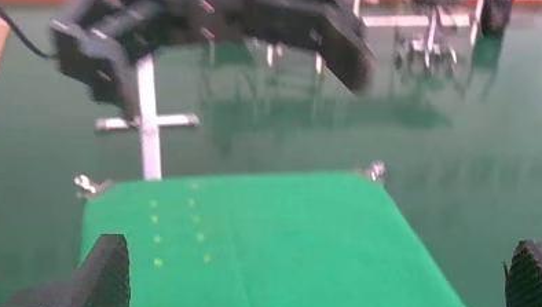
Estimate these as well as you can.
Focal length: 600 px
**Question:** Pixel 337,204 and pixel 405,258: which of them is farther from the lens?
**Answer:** Probably pixel 337,204.

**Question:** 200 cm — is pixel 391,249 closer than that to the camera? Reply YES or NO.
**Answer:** YES.

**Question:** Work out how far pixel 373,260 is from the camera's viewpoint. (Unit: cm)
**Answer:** Around 99.5 cm.

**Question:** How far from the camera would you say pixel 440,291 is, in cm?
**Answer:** The camera is 91.5 cm from pixel 440,291.

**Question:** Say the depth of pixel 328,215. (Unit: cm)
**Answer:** Depth: 111.9 cm.

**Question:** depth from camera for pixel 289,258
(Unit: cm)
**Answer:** About 101.2 cm.

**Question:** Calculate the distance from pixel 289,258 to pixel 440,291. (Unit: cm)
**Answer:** I get 25.6 cm.

